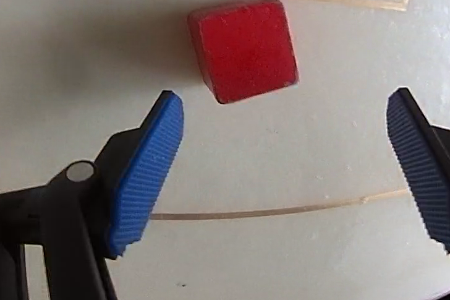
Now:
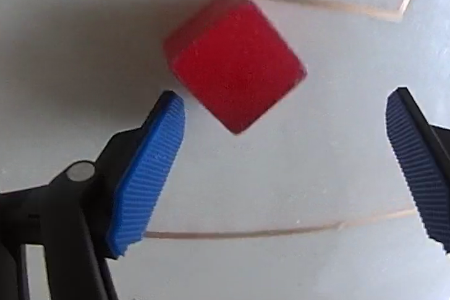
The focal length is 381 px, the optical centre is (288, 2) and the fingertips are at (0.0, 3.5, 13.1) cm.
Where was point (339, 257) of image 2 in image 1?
[361, 232]
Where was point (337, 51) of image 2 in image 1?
[349, 38]
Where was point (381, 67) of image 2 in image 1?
[389, 52]
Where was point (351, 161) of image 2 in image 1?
[366, 137]
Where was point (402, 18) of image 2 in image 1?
[406, 7]
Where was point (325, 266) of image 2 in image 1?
[349, 242]
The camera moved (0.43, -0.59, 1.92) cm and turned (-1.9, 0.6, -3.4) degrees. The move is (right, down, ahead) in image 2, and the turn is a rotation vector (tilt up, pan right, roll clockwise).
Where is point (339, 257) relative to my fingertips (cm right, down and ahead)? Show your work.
Same point in image 1: (361, 232)
Lens distortion: too large to triangulate
Depth: about 13.9 cm
Right of the camera: about 2.2 cm
Down from the camera: about 11.2 cm
From the fingertips = (right, down, depth) - fingertips = (2.2, 11.2, 13.9) - (0.0, 3.5, 13.1) = (2.2, 7.7, 0.8) cm
Would closing now pinch that exact spot? no
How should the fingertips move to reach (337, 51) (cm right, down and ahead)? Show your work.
Same point in image 1: (349, 38)
Lens distortion: small
Without the rotation = (349, 38) rotated by (1.9, -0.6, 3.4) degrees = (343, 29)
Disparity in y = 29 - 51 = -22 px
Pixels from centre = 29 - 2 = 27 px
Depth = (focal length * move down - pixels from centre * move ahead) / disparity = (381 * (-0.59) - 27 * 1.92) / (-22) = (-224.79 - 51.84) / (-22) = -276.63 / (-22) = 12.6 cm
Right of the camera = (x - centre x) * depth / focal length = (337 - 288) * 12.6 / 381 = 1.6 cm
Down from the camera = (y - centre y) * depth / focal length = (51 - 2) * 12.6 / 381 = 1.6 cm
From the fingertips = (right, down, depth) - fingertips = (1.6, 1.6, 12.6) - (0.0, 3.5, 13.1) = (1.6, -1.9, -0.5) cm
Would closing now pinch that exact spot? no
